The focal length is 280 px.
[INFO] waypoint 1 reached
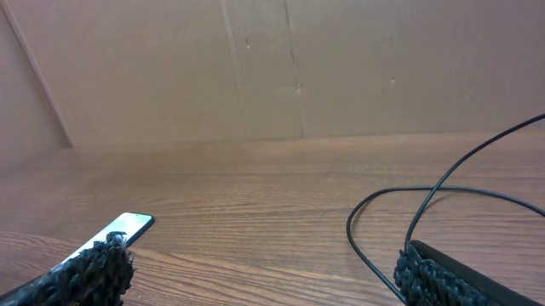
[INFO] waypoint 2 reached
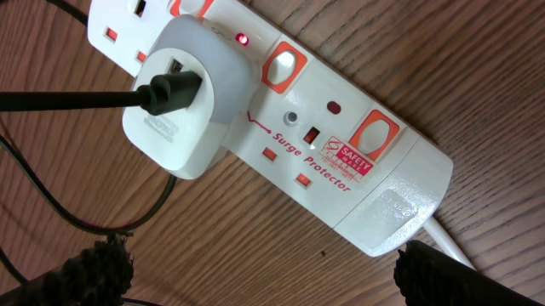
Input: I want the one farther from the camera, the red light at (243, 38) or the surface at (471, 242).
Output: The surface at (471, 242) is further away.
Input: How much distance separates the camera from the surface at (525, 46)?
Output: Looks like 12.2 cm.
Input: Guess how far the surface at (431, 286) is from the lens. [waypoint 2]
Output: I'd estimate 8.0 cm.
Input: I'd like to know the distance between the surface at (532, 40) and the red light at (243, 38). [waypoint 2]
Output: Approximately 12.8 cm.
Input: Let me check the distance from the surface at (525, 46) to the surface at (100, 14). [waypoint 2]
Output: Approximately 20.6 cm.
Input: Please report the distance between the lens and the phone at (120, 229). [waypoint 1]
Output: Depth: 44.2 cm.
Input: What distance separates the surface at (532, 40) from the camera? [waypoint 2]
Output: Estimated at 12.1 cm.
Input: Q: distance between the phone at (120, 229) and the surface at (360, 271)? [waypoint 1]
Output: roughly 36.8 cm
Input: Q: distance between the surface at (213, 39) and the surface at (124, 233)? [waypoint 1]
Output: approx 44.2 cm
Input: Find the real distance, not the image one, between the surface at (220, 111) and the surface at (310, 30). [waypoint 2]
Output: My estimate is 7.2 cm.
